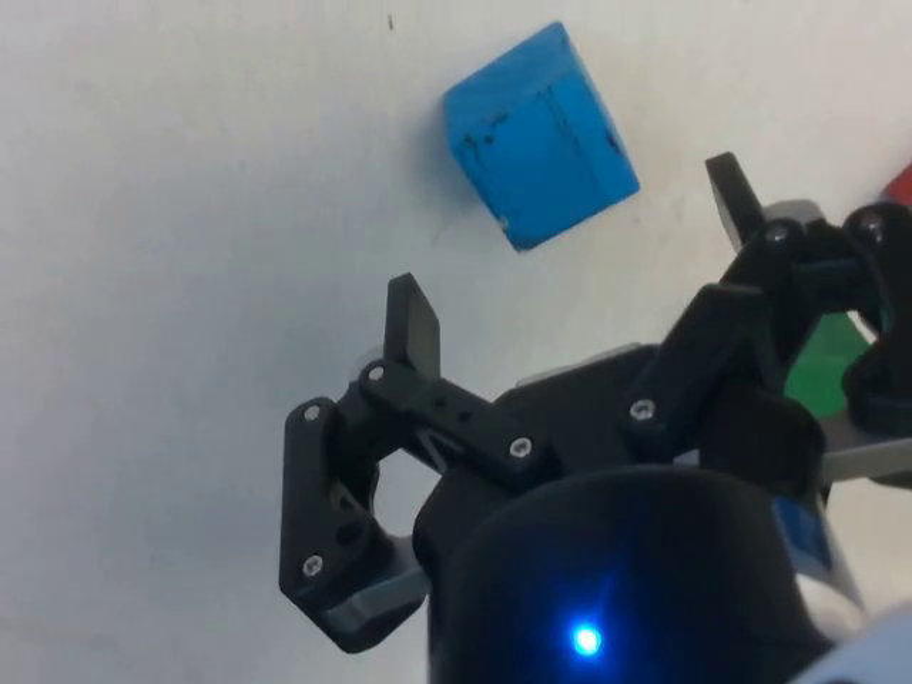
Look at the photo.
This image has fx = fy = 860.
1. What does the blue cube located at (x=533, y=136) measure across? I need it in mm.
Around 49 mm.
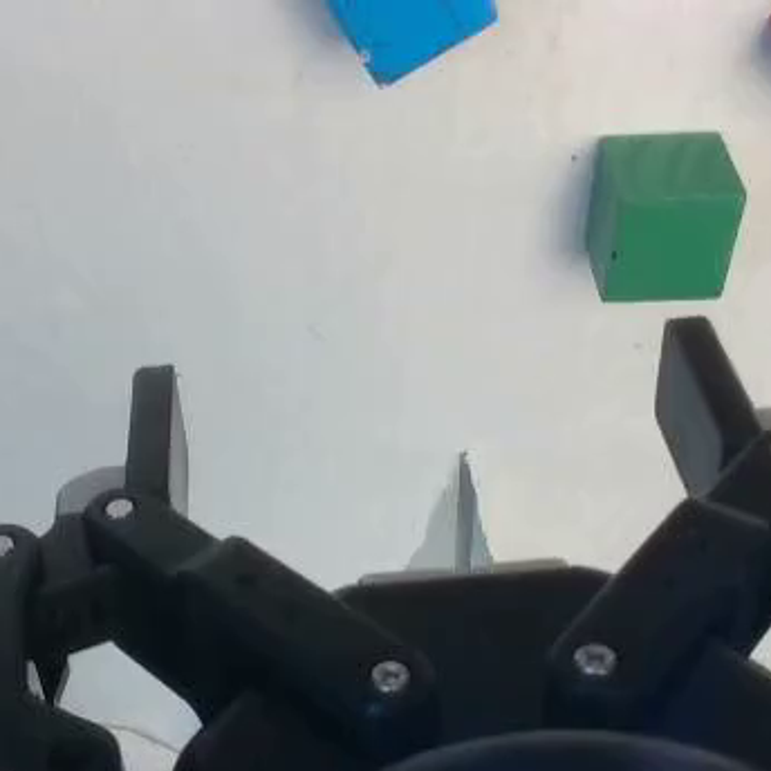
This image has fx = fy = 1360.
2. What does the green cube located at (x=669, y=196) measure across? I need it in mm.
Around 61 mm.
